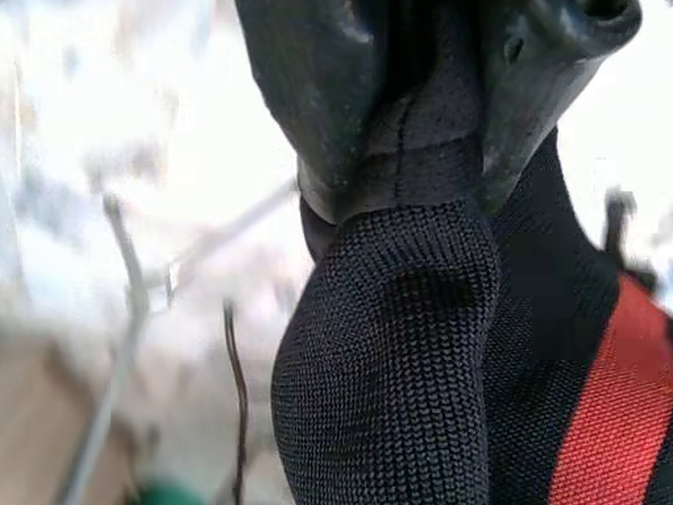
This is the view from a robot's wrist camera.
point column 487, row 164 depth (from camera): 3 inches
point column 632, row 321 depth (from camera): 4 inches
point column 106, row 137 depth (from camera): 42 inches
point column 57, row 135 depth (from camera): 42 inches
